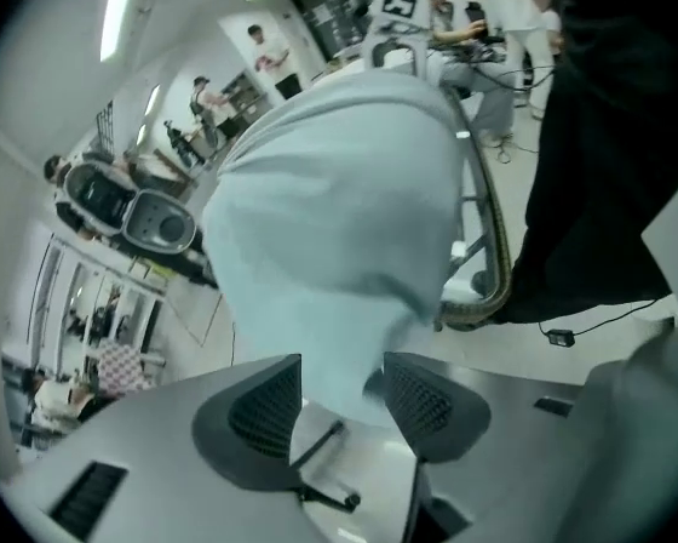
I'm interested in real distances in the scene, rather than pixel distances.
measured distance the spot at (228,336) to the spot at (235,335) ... 0.1 m
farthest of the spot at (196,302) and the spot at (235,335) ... the spot at (196,302)
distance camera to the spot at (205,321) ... 1.5 m
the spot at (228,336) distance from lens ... 1.3 m
